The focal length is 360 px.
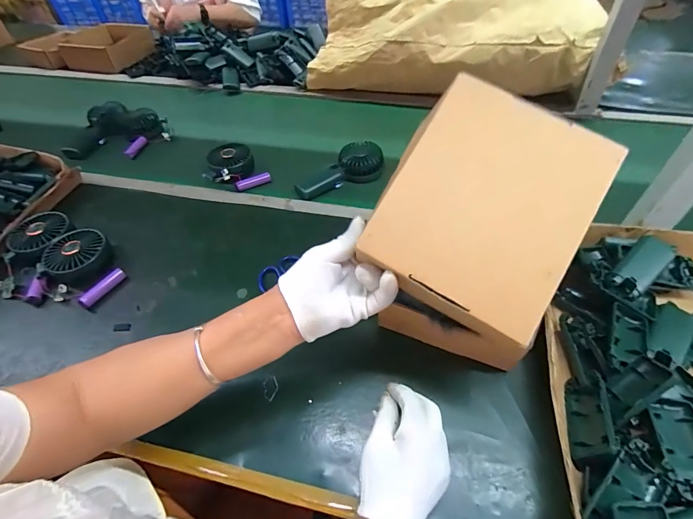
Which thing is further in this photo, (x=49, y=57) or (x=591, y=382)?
(x=49, y=57)

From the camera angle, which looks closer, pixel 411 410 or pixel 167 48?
pixel 411 410

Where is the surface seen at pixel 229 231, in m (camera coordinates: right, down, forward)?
(-0.200, -0.048, 0.620)

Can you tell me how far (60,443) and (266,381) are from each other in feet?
0.658

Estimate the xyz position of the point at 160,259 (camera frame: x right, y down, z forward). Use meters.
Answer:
(-0.296, 0.000, 0.577)

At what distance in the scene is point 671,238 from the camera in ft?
1.614

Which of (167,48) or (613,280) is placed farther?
(167,48)

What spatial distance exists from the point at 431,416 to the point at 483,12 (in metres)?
0.866

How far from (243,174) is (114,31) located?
2.820 feet

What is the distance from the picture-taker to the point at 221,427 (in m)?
0.422

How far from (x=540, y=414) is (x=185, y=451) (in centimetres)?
40.3

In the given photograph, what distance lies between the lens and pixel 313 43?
95.5 cm

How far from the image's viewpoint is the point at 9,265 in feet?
1.850

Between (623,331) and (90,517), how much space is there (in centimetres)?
56.2

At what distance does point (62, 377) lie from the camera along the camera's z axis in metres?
0.337

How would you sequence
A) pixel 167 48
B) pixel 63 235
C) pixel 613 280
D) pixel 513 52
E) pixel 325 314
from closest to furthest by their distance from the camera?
1. pixel 325 314
2. pixel 613 280
3. pixel 63 235
4. pixel 513 52
5. pixel 167 48

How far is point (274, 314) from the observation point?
348 millimetres

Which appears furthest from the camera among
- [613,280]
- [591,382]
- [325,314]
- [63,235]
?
[63,235]

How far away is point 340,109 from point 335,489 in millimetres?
813

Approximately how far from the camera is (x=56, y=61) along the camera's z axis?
1052 mm

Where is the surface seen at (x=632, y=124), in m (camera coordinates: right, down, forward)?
(0.620, -0.294, 0.786)

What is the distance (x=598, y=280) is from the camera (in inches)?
17.83

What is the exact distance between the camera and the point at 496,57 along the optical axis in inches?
31.45
